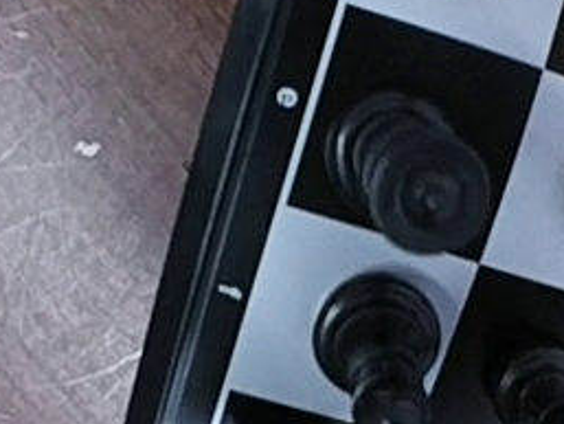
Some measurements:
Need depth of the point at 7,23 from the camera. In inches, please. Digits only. 4.9
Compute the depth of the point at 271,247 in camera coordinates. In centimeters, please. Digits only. 11.4
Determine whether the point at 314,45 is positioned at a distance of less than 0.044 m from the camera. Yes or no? no
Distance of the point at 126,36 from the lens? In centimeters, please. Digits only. 12.4
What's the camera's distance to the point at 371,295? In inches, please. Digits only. 4.2
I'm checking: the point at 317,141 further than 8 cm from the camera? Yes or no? yes
